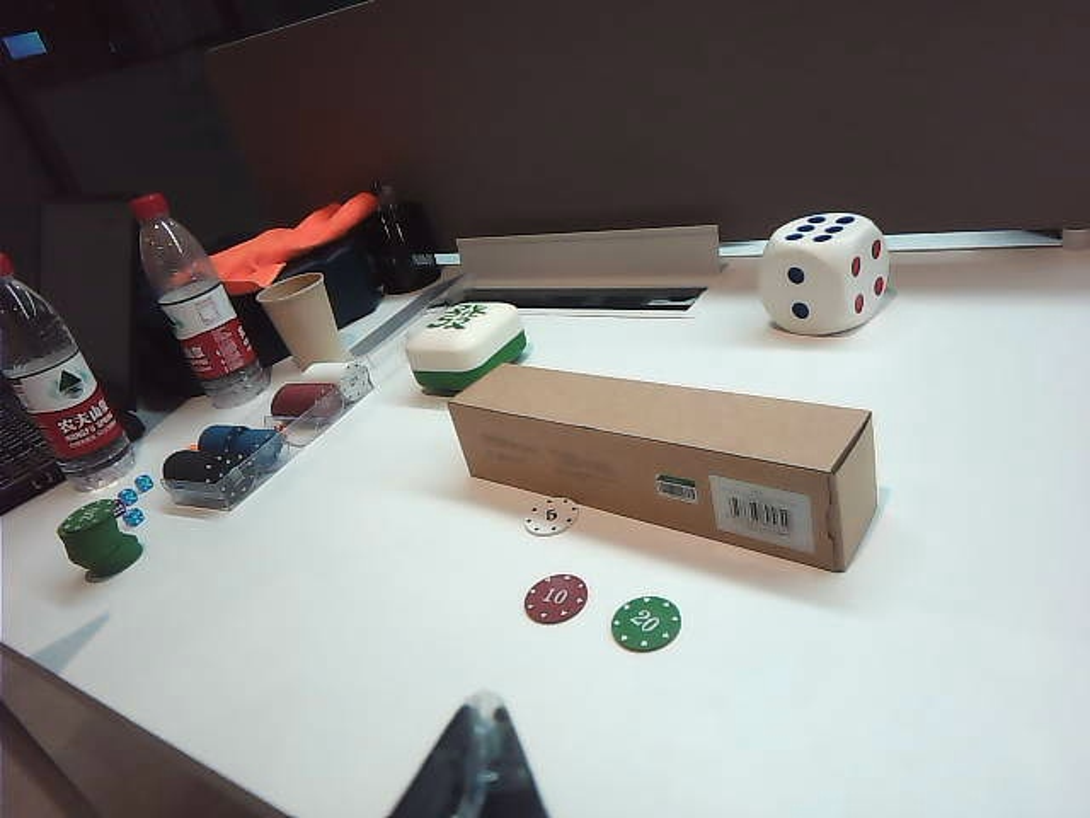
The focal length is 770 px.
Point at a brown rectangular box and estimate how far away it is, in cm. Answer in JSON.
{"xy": [770, 476], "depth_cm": 42.3}
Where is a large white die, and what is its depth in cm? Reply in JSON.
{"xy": [823, 285], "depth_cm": 63.2}
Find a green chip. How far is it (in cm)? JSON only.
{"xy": [649, 621], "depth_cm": 42.8}
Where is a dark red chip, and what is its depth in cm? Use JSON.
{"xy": [557, 597], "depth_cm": 46.3}
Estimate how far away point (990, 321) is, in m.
0.61
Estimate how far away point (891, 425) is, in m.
0.53
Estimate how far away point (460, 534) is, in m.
0.54
